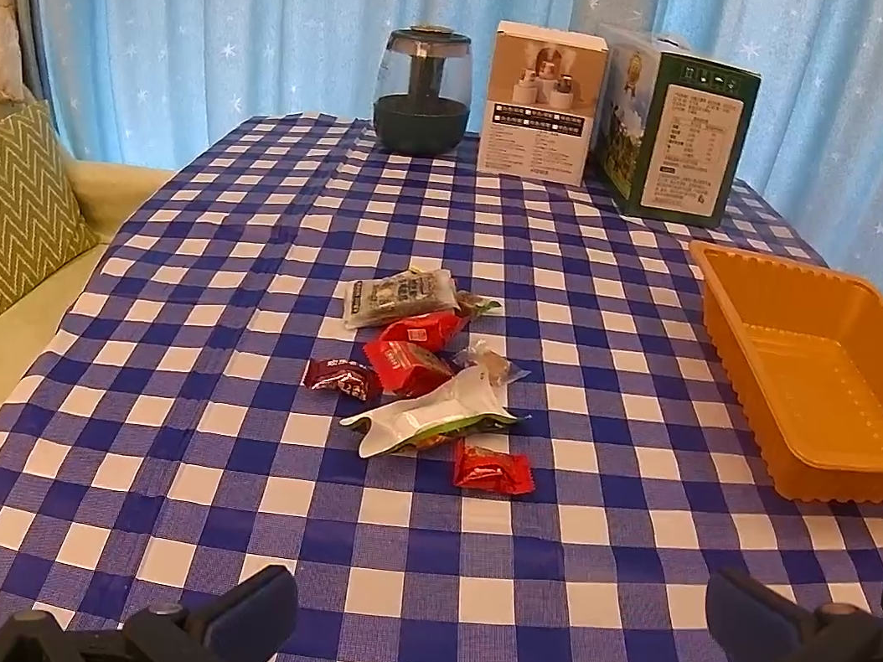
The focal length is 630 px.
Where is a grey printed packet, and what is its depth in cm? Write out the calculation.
Position in the image: (398, 296)
Opposite edges: (343, 307), (455, 285)
Size in the image = sqrt((455 - 343)^2 + (307 - 285)^2) = 114 px
True size ≈ 8.8 cm
Depth = focal length * true size / size in the image = 630 * 8.8 / 114 = 48.6 cm
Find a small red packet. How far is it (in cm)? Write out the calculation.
Position in the image: (490, 469)
Opposite edges: (453, 462), (532, 476)
Size in the image = sqrt((532 - 453)^2 + (476 - 462)^2) = 80 px
True size ≈ 4.8 cm
Depth = focal length * true size / size in the image = 630 * 4.8 / 80 = 37.8 cm
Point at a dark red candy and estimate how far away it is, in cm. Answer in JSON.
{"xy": [339, 375], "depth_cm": 39.9}
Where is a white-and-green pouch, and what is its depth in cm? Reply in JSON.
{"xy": [436, 419], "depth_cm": 37.4}
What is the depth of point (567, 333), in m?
0.504
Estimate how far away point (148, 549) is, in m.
0.296
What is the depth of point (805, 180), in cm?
96.5
